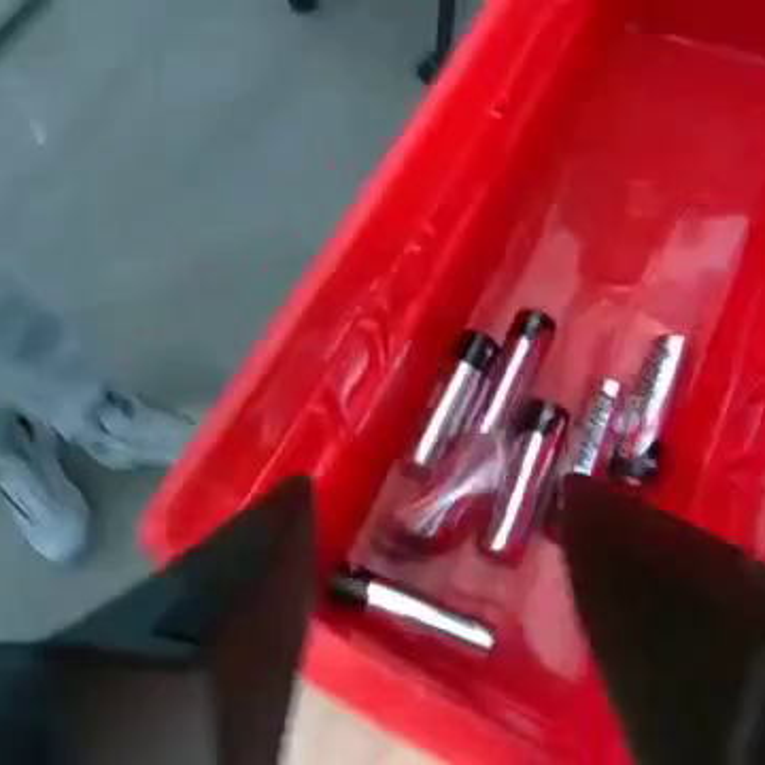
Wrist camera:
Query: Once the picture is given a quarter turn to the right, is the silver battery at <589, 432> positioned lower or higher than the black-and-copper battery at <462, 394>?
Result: lower
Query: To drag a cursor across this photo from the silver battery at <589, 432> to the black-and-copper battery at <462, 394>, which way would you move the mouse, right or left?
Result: left
